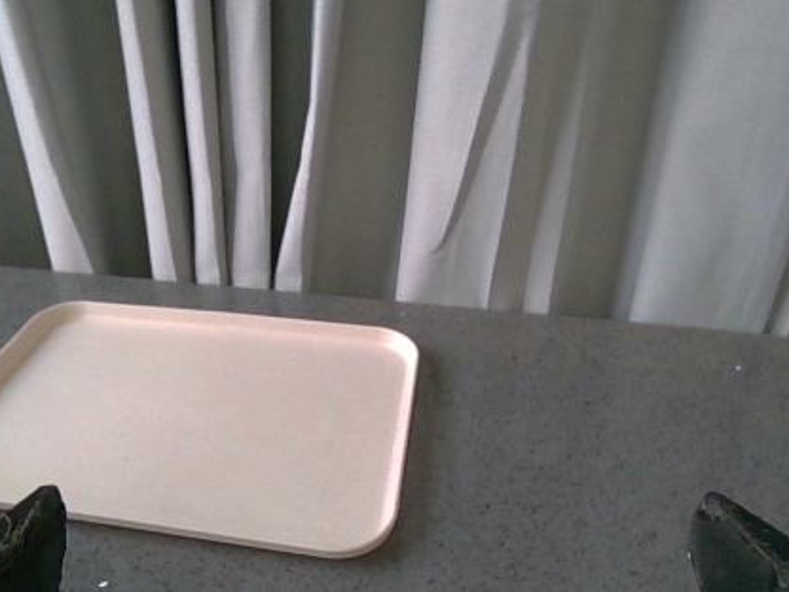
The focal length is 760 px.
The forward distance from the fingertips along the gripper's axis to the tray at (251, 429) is 0.327 metres.
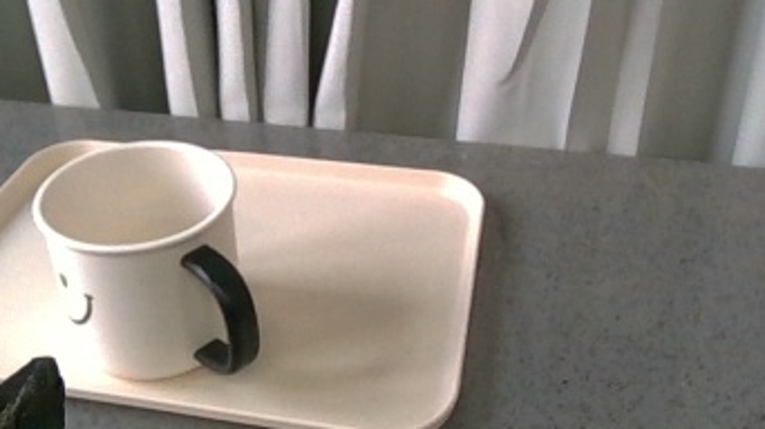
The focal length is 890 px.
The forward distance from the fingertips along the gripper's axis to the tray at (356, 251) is 0.363 metres.
